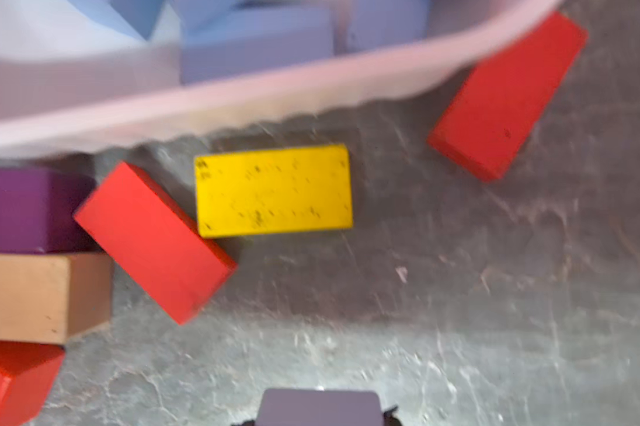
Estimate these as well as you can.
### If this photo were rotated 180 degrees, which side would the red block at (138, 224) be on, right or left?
Right.

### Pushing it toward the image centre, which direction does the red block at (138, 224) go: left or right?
Right.

